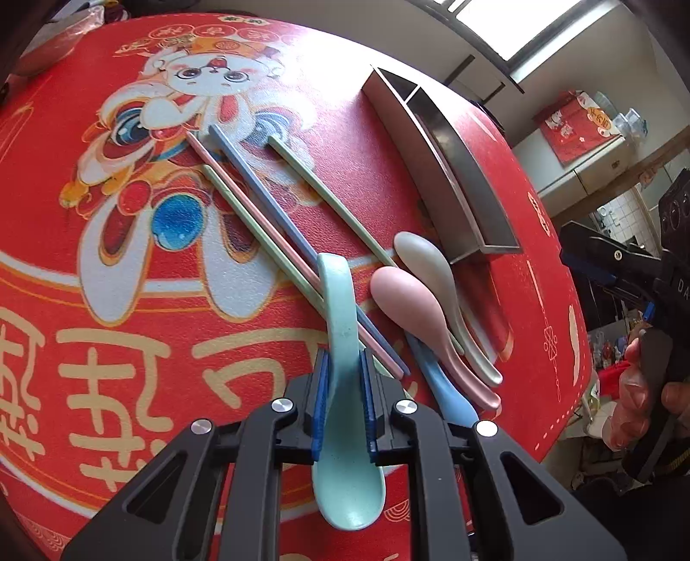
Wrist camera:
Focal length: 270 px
- which one is more distant pixel (231, 265) or pixel (219, 399)
- Farther: pixel (231, 265)
- Can you tell how far pixel (449, 430) is from the camera?
- 7.2 centimeters, roughly.
- how about pixel (488, 84), is it farther than 200 centimeters from the camera
Write 1 for yes and 0 for no.
- 0
- I need the actual distance from pixel (231, 265) to pixel (219, 399), not the on-screen one.
- Best guess: 7.2 centimeters.
- Can you measure pixel (507, 347) to pixel (369, 184)?
- Estimated: 20.8 centimeters.
- How far apart are pixel (449, 430) and pixel (296, 449) in real space, point to point?
- Roughly 4.8 centimeters.
- What's the camera depth reading for pixel (507, 347)?
- Roughly 22.8 centimeters from the viewpoint.
